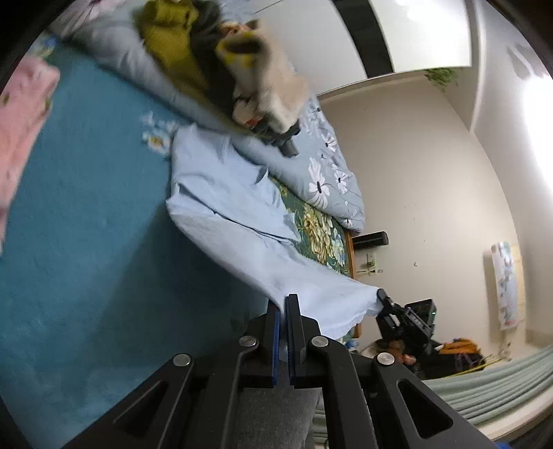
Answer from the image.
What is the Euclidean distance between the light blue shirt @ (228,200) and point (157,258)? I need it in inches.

7.8 inches

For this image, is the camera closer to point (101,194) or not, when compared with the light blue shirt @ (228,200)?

Yes

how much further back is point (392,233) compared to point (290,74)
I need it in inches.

62.5 inches

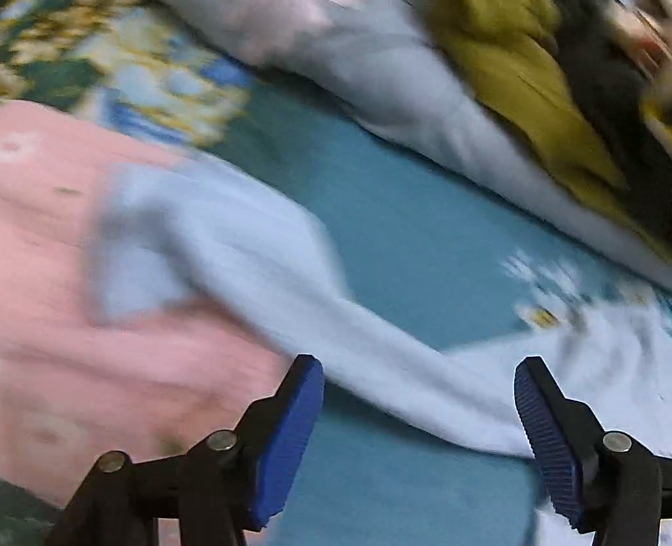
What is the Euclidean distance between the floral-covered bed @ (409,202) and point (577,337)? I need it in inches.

7.7 inches

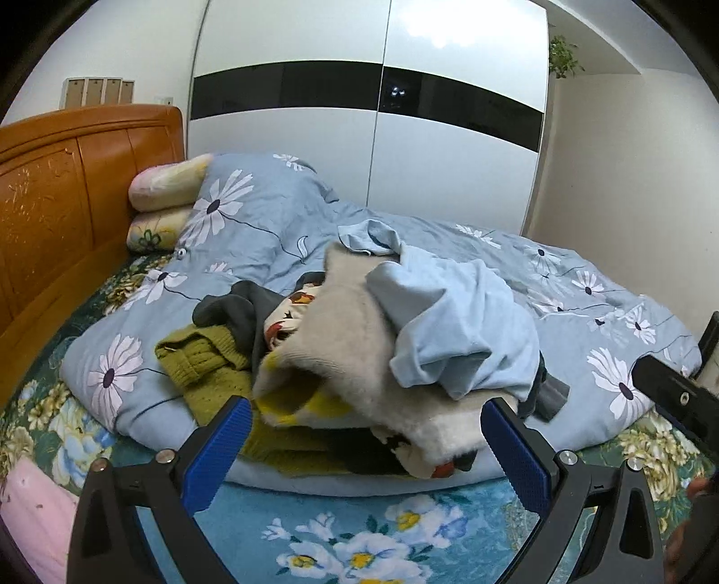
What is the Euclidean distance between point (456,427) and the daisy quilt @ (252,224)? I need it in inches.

24.9 inches

